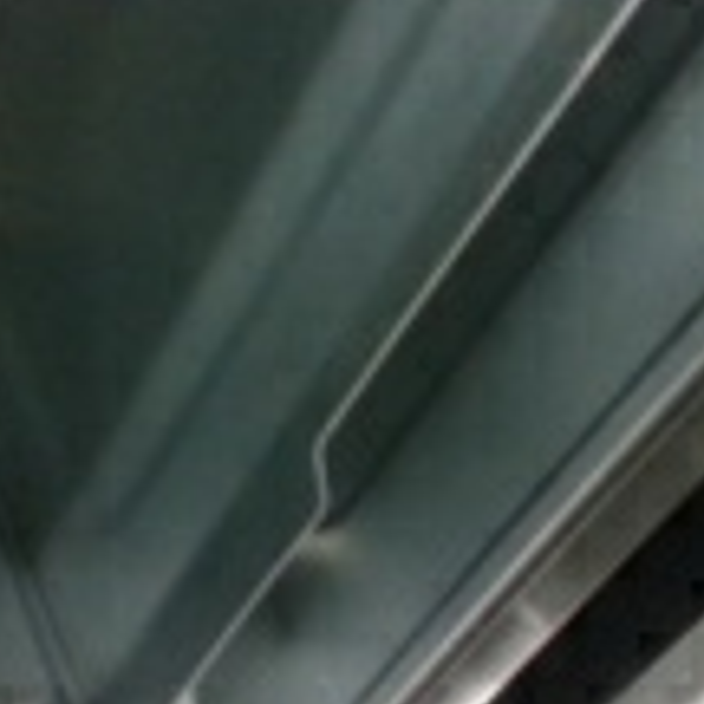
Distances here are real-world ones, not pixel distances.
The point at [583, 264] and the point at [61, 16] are 0.138 m apart.
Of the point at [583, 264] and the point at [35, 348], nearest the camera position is the point at [583, 264].
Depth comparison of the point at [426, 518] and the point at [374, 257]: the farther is the point at [426, 518].
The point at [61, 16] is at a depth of 0.243 m.
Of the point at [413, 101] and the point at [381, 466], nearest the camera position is the point at [413, 101].
